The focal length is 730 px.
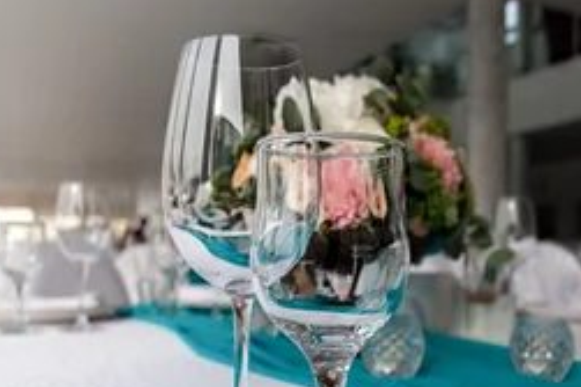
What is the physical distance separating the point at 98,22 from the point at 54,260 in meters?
6.33

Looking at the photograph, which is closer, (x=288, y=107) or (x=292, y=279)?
(x=292, y=279)

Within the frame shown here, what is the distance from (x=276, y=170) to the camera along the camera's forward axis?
0.44 metres

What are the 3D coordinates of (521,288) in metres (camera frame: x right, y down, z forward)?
(0.70, 0.29, 2.24)

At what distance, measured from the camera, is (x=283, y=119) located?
2.09ft

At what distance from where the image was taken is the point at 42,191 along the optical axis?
25.7m

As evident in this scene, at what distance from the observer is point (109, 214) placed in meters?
1.64

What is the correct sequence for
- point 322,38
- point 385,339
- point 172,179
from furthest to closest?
point 322,38
point 385,339
point 172,179

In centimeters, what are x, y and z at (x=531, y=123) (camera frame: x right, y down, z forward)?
(431, -119, 1370)

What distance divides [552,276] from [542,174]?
20.8 meters

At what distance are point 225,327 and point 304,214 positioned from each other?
0.94 m

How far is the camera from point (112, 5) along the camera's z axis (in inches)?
297

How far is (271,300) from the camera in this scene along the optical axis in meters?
0.44

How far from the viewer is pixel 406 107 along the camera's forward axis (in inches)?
37.8

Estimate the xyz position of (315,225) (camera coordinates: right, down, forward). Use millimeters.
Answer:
(14, 20, 430)

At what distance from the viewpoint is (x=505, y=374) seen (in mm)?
906

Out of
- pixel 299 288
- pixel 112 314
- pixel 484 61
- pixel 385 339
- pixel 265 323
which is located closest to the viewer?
pixel 299 288

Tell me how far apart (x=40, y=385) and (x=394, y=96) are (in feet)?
1.89

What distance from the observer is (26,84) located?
11263 mm

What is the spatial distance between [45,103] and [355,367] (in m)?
12.8

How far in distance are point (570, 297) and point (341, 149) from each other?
1.97 meters

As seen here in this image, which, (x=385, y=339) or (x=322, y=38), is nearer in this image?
(x=385, y=339)
